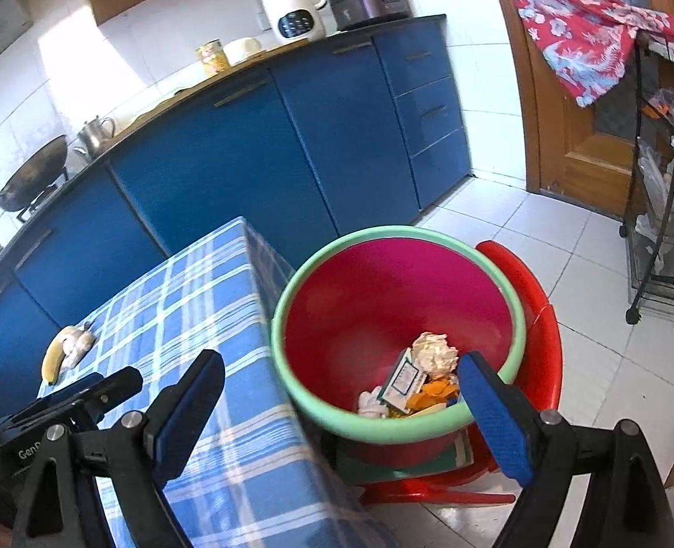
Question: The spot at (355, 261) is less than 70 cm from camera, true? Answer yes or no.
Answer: Yes.

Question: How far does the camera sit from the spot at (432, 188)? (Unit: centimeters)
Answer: 121 cm.

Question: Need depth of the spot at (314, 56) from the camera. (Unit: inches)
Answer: 28 in.

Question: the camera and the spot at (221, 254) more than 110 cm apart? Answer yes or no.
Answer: No.

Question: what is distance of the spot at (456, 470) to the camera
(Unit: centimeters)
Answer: 37 cm.

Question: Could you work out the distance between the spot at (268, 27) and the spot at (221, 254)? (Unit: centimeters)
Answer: 117 cm.

